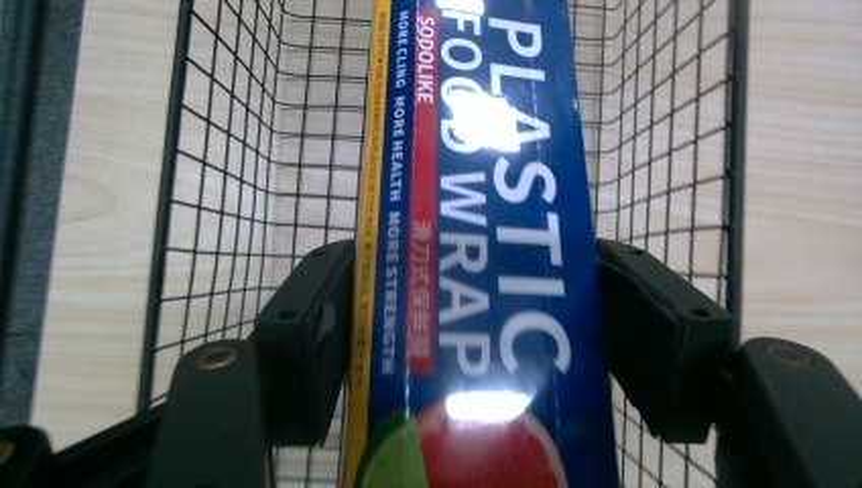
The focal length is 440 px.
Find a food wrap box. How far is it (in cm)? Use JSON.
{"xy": [480, 387], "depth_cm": 6.8}
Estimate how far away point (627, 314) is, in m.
0.08
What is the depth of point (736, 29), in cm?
11.7
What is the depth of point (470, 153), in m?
0.08
